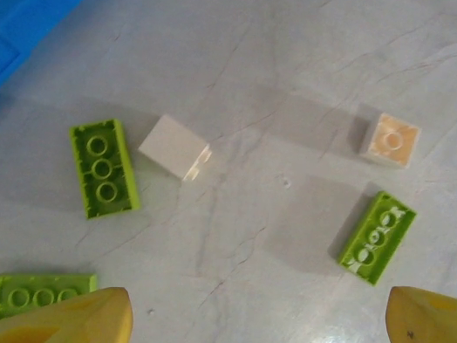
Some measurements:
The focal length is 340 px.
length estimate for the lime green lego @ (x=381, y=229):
0.06 m
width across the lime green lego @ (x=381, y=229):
0.03 m
